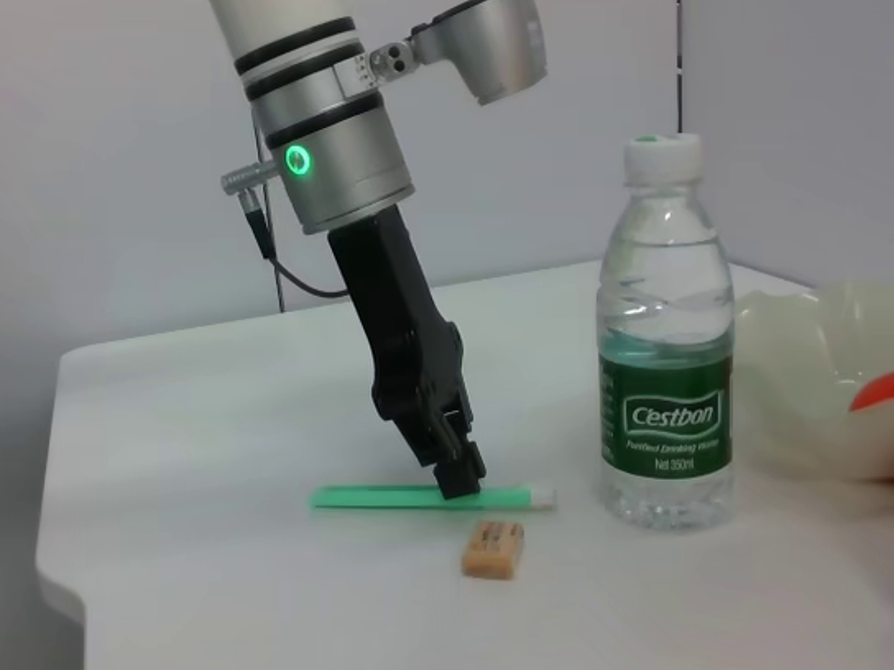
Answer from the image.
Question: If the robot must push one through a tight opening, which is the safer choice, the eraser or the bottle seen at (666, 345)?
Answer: The eraser.

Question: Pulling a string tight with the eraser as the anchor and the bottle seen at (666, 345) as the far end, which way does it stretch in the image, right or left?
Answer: Right.

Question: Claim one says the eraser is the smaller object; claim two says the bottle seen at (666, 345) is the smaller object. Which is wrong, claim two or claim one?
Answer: Claim two.

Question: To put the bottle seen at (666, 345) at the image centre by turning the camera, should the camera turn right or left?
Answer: Right.

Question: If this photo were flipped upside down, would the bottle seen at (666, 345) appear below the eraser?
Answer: Yes.

